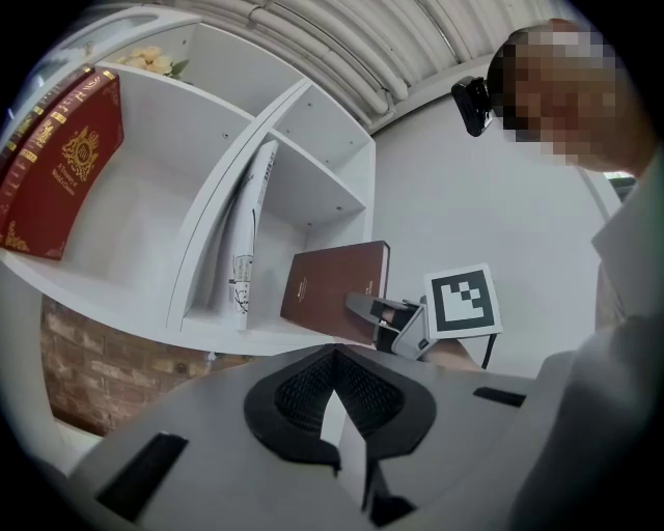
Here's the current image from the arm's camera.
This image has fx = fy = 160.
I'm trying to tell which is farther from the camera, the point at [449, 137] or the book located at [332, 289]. The point at [449, 137].
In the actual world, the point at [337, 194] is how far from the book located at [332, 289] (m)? Roughly 0.210 m.
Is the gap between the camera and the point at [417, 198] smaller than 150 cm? Yes.
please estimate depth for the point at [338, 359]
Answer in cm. Roughly 9.6 cm.
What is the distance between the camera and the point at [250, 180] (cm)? Roughly 18.7 cm.
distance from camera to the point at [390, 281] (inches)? Roughly 24.7 in.
